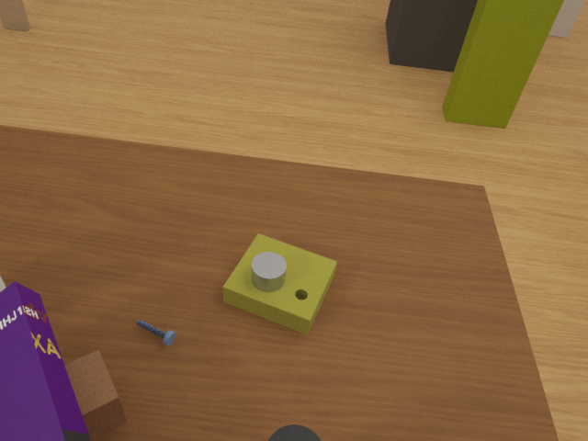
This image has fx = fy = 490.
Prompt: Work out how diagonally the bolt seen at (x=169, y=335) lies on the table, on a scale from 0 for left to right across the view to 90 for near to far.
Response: 27 deg

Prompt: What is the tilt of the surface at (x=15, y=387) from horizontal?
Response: 26 deg

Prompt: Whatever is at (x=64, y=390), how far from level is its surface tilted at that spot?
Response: 64 deg

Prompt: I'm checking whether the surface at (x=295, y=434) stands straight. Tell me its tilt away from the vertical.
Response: 90 deg

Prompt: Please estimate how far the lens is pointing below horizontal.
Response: 44 deg

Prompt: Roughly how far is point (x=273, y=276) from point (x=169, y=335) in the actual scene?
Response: 4 inches

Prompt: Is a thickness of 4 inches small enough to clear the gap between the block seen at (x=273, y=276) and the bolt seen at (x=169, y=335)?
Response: no

